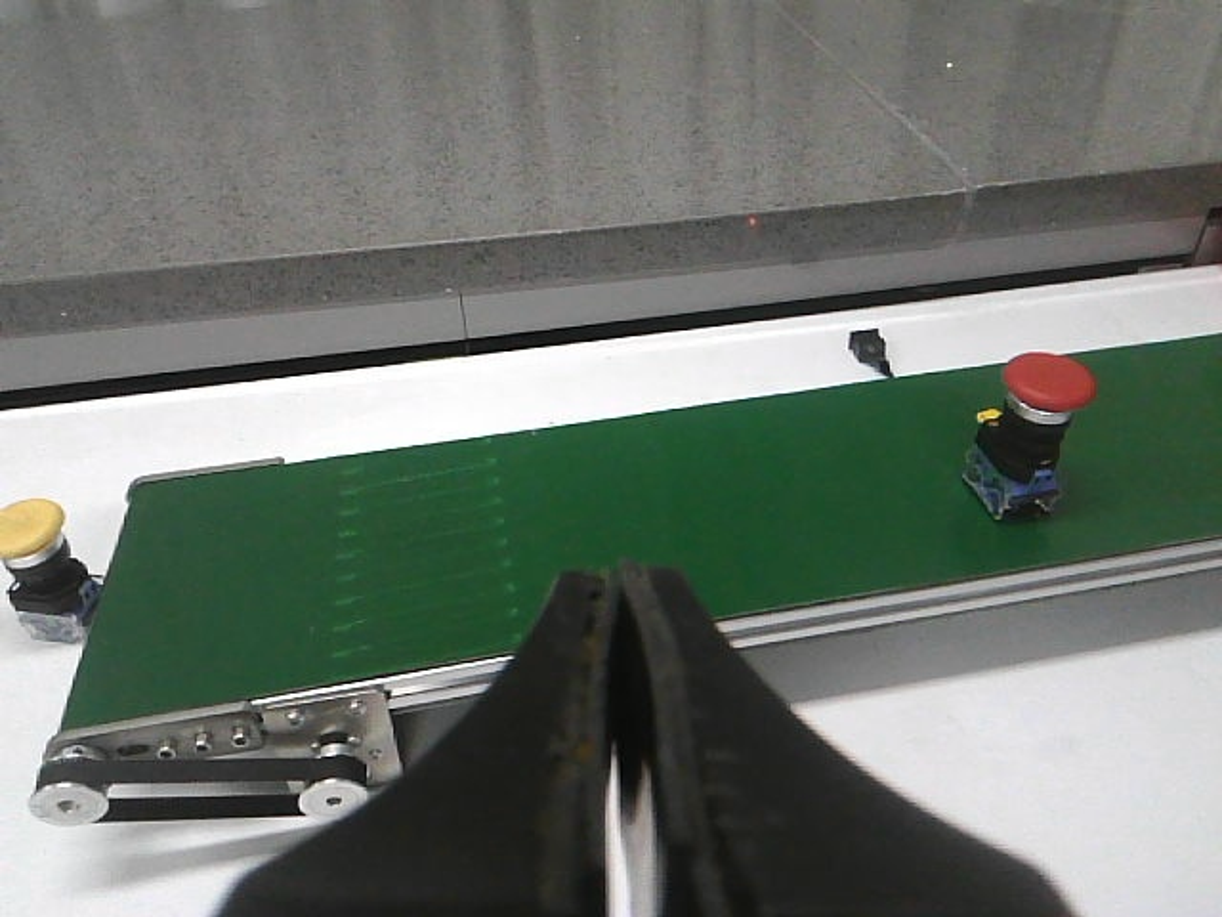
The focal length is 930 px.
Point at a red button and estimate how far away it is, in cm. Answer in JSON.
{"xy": [1026, 436], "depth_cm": 42.0}
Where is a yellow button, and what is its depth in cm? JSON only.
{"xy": [39, 568], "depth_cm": 46.3}
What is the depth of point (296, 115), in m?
0.815
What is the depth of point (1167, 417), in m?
0.500
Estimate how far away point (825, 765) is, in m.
0.074
